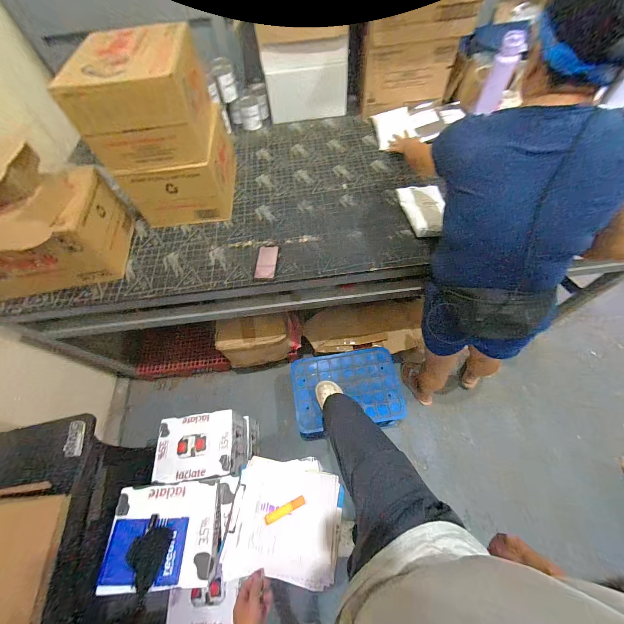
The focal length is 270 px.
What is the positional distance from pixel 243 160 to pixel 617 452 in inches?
93.07

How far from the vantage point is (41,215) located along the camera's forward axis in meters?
0.74

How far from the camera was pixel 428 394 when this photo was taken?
1.41 meters

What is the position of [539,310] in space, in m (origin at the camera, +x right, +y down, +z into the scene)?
(0.577, -0.003, 0.678)

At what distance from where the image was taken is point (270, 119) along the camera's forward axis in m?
1.33

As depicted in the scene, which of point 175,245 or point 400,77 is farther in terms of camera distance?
point 400,77

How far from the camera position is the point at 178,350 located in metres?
1.71

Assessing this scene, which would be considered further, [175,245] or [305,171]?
[305,171]

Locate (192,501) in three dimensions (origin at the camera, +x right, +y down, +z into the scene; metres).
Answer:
(-0.346, 0.549, 0.773)

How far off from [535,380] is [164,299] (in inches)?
76.86

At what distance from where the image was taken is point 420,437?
137.4 cm

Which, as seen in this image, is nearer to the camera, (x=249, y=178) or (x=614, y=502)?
(x=249, y=178)

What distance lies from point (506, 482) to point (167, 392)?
189.6 cm

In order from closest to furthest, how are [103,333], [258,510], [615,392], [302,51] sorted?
[258,510], [302,51], [103,333], [615,392]

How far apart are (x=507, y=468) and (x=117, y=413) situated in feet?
6.65

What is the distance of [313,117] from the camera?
4.475 ft

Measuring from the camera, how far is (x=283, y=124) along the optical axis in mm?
1357

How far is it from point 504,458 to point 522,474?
8.7 cm

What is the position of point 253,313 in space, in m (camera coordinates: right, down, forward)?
(-0.223, 0.006, 1.010)

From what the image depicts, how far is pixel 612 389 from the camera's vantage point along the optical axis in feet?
5.01

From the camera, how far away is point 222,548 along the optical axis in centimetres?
71.5

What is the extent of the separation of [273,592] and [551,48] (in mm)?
1784

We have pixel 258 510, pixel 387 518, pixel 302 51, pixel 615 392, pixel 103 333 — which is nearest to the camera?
pixel 387 518
